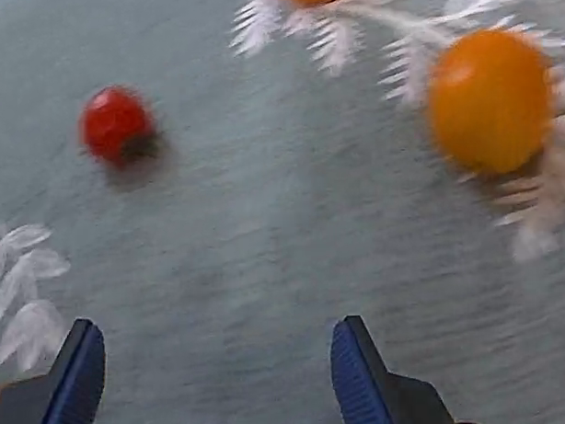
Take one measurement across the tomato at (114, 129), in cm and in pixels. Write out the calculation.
Physical span ≈ 2.8 cm
Edges: (84, 148), (147, 109)
Span in pixels = sqrt((147 - 84)^2 + (148 - 109)^2) = 74 px
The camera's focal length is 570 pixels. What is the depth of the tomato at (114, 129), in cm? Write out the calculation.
Depth = focal length * physical span / span in pixels = 570 * 2.8 / 74 = 21.6 cm
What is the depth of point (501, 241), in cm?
14.0
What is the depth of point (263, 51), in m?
0.23
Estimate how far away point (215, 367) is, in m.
0.15
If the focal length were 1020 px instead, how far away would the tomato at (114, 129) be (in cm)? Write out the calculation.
Depth = focal length * physical span / span in pixels = 1020 * 2.8 / 74 = 38.6 cm
